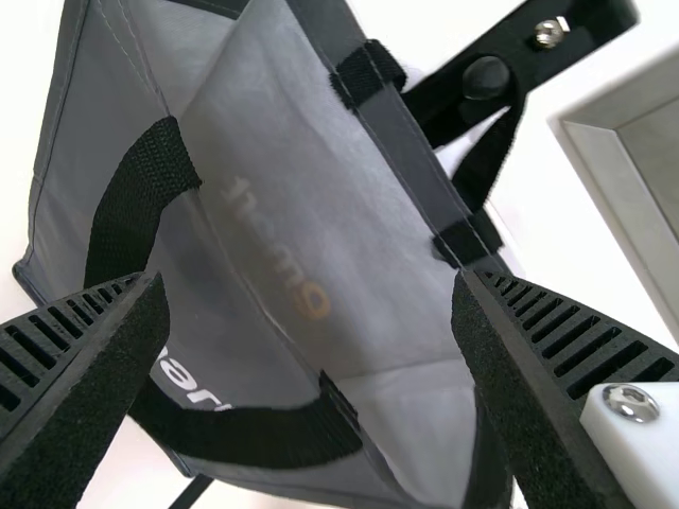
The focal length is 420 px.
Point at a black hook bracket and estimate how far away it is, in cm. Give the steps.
Position in the image: (487, 85)
Edges: (499, 22), (538, 85)
Apparent size = sqrt((538 - 499)^2 + (85 - 22)^2) = 74 px
Physical size: about 3.7 cm
Distance from the camera = focal length * physical size / apparent size = 420 * 3.7 / 74 = 21.0 cm
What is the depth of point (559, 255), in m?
0.418
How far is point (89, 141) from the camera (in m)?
0.224
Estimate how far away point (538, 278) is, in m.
0.443
